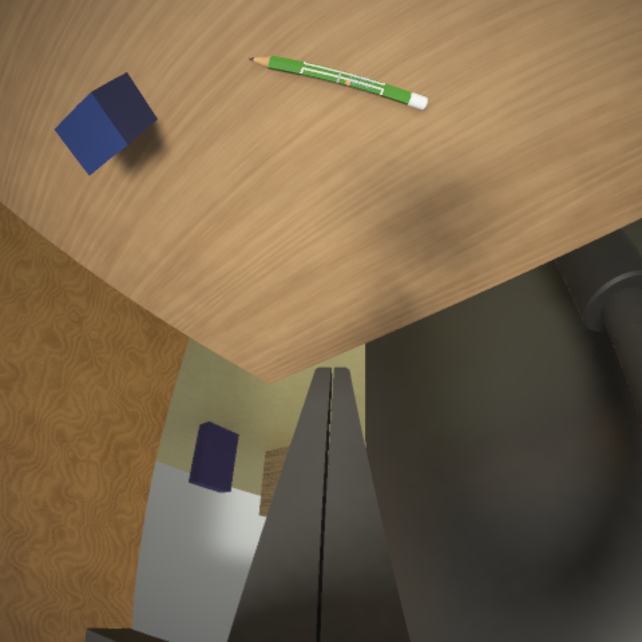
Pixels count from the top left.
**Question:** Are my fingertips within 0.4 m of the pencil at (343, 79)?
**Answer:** Yes

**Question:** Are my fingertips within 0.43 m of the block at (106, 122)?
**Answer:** Yes

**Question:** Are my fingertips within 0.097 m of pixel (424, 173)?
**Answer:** No

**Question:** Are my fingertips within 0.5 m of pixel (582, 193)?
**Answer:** Yes

